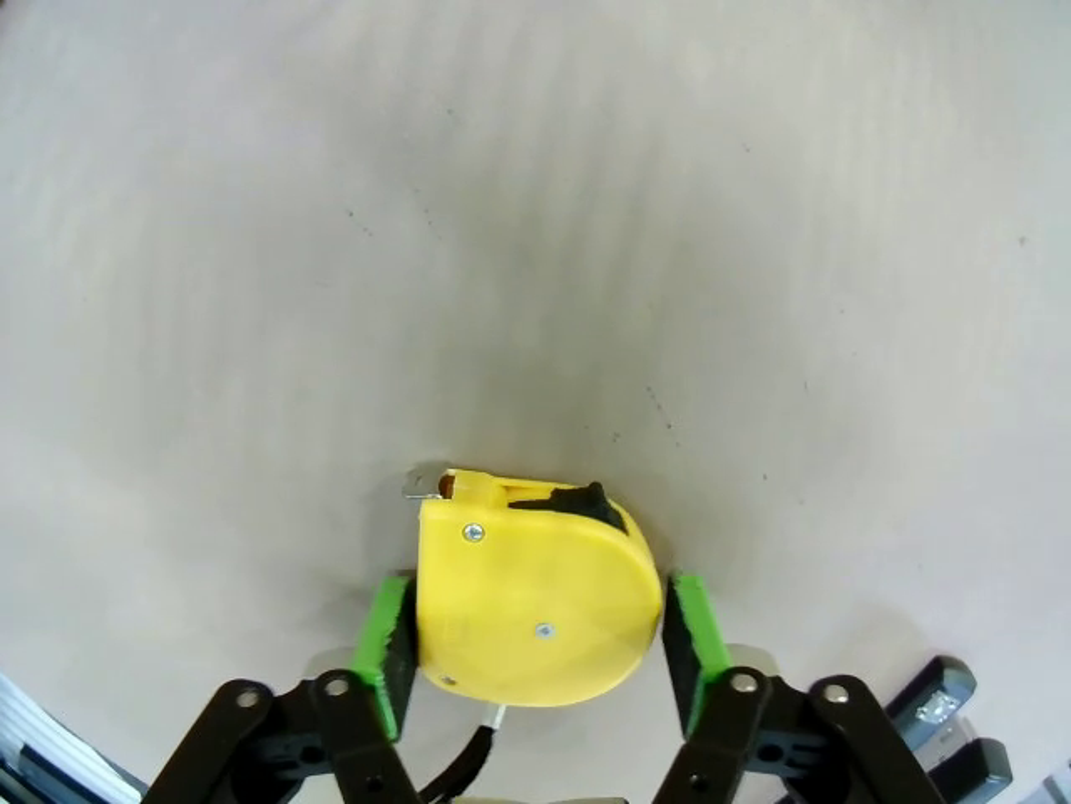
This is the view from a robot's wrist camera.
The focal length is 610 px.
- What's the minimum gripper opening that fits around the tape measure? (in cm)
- 5.2 centimeters
